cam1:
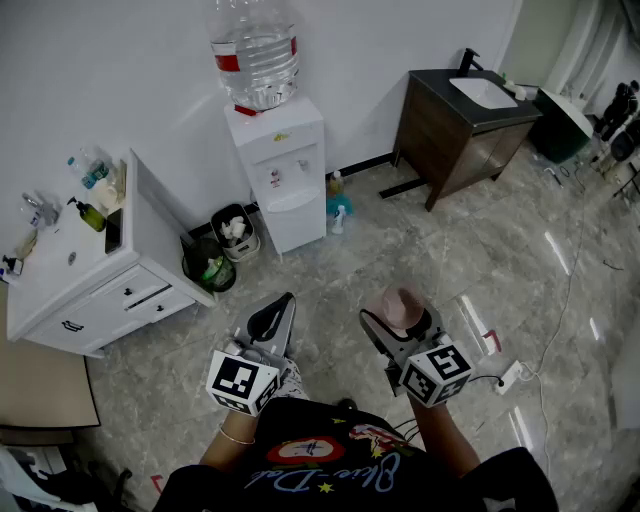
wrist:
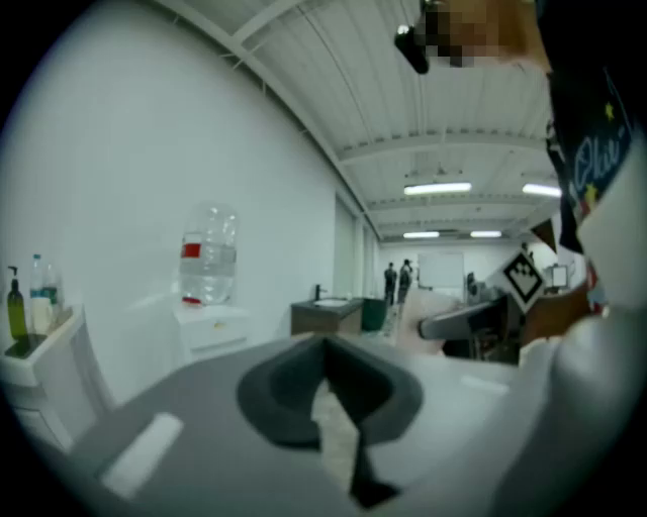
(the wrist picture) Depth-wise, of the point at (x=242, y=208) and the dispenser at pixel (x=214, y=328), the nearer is the dispenser at pixel (x=214, y=328).
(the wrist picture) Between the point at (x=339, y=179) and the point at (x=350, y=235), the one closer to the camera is the point at (x=339, y=179).
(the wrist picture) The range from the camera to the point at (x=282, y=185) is 1.28 m.
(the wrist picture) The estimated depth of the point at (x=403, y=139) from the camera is 1.64 m.
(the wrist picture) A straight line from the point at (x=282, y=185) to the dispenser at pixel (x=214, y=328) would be 1.23 m long.
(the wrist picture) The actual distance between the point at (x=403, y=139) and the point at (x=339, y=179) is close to 1.23 m.
